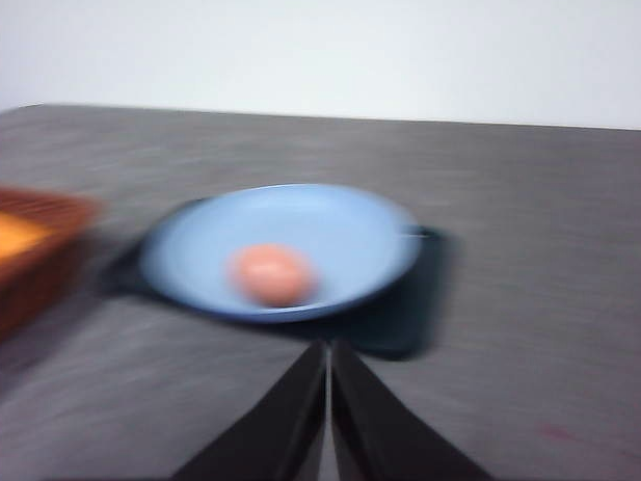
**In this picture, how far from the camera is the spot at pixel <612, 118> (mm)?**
about 643 mm

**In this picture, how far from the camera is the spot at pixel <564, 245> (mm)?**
about 399 mm

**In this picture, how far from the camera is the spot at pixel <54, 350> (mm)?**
about 320 mm

